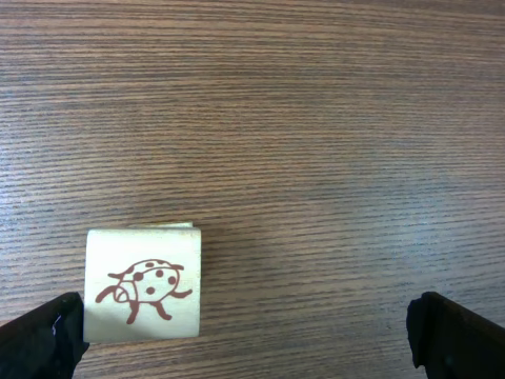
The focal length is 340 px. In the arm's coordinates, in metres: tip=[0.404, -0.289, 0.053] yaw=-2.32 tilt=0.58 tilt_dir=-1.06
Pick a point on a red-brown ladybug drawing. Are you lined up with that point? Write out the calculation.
Red-brown ladybug drawing: pixel (143, 298)
Going straight down, the gripper lands at: (224, 276)
Offset right in the picture ≈ -0.029 m
Offset up in the picture ≈ 0.005 m, ignoring height (the point only appears below the landing spot because of the viewpoint)
Picture right, in the arm's axes = (cos(yaw), sin(yaw)) = (cos(-2.32), sin(-2.32)) = (-0.681, -0.732)
Picture up, in the arm's axes = (-sin(yaw), cos(yaw)) = (0.732, -0.681)
Move = offset right · picture right + offset up · picture up = -0.029 · (-0.681, -0.732) + 0.005 · (0.732, -0.681) = (0.023, 0.018) m
Goal = tip + move = (0.404, -0.289) + (0.023, 0.018) = (0.427, -0.271) m
Distance to move = √(0.023² + 0.018²) = 0.029 m
Lined up (within 0.02 m)? 0.029 ≥ 0.02, so no
